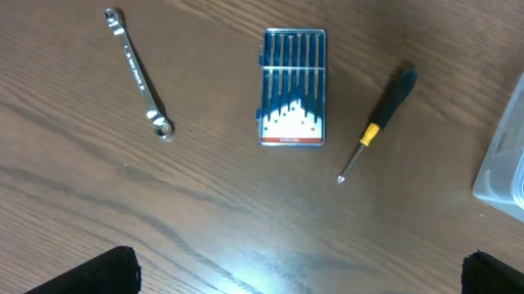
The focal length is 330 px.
The forward offset of the silver wrench at pixel [163, 129] from the gripper's fingertips along the gripper's pointing direction is 0.269 m.
Distance from the claw tips to the black-and-yellow screwdriver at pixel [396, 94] is estimated at 0.312 m.
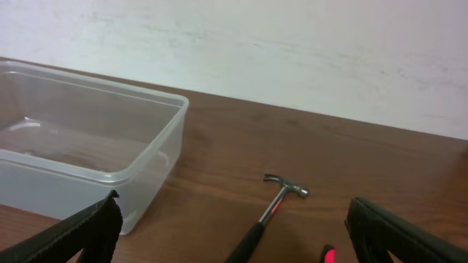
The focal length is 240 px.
The forward offset of the hammer from the gripper's fingertips along the gripper's pointing direction is 0.214 m.
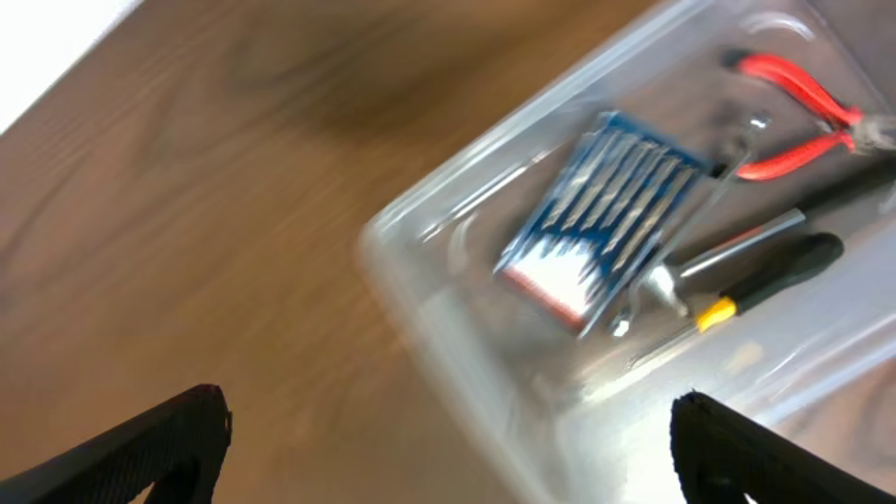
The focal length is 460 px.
The forward offset of the black-and-yellow screwdriver from the gripper's fingertips along the gripper's pointing direction is 0.182 m.
